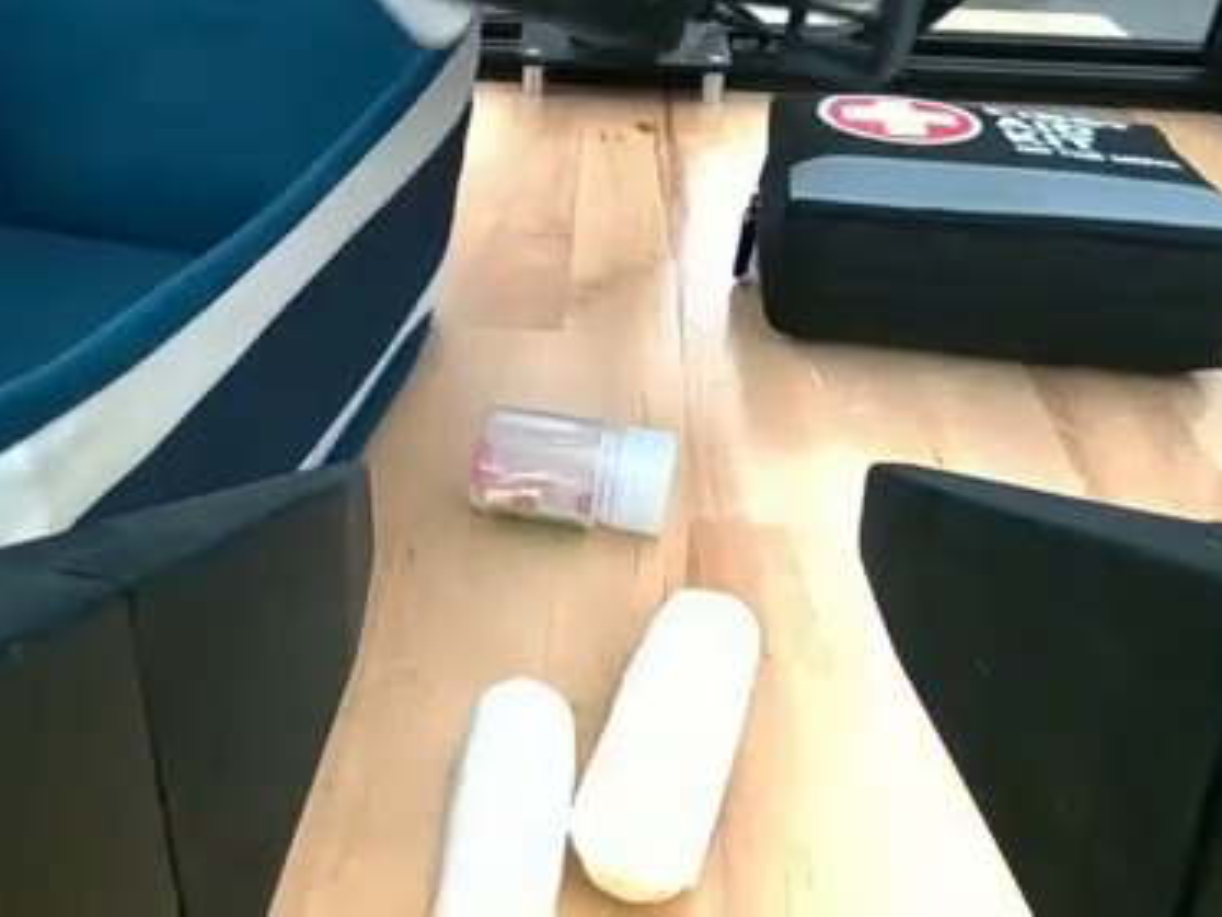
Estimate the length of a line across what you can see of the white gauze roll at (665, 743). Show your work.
True size ~ 3.0 cm
Endpoints: (608, 726), (731, 764)
Size in pixels = sqrt((731 - 608)**2 + (764 - 726)**2) = 129 px
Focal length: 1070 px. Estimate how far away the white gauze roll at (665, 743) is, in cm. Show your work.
Distance = focal length * true size / size in pixels = 1070 * 3.0 / 129 = 24.9 cm
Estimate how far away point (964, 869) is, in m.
0.25
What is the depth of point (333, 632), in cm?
9.3
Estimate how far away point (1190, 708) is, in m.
0.07
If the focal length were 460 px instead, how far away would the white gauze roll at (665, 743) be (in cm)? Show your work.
Distance = focal length * true size / size in pixels = 460 * 3.0 / 129 = 10.7 cm
